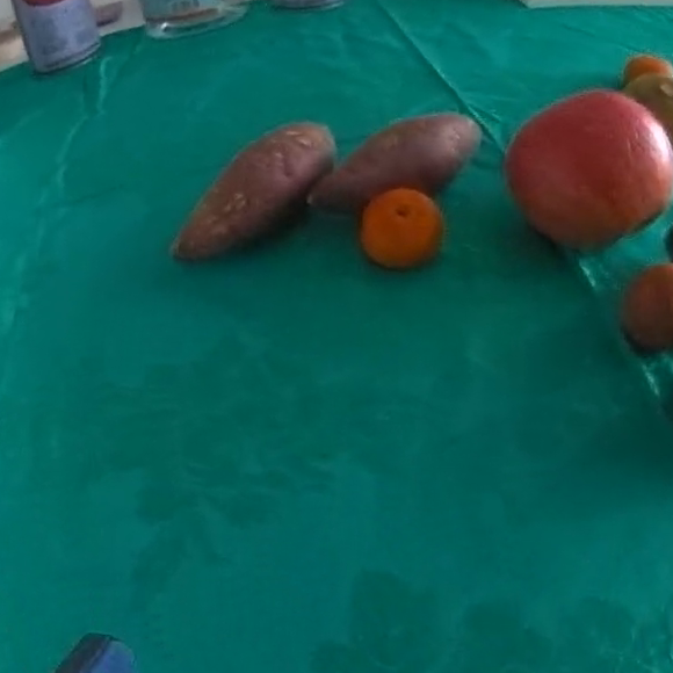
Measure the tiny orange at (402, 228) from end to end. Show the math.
Actual span ≈ 3.3 cm
Edge pixels: (360, 228), (444, 228)
Span in pixels = 444 - 360 = 84 px
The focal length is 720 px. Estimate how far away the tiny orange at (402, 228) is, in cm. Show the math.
Depth = focal length × actual span / span in pixels = 720 × 3.3 / 84 = 28.3 cm
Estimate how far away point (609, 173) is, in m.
0.24
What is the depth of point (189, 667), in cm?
18.3
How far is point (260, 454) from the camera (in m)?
0.23
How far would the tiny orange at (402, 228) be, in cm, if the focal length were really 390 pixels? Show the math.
Depth = focal length × actual span / span in pixels = 390 × 3.3 / 84 = 15.3 cm
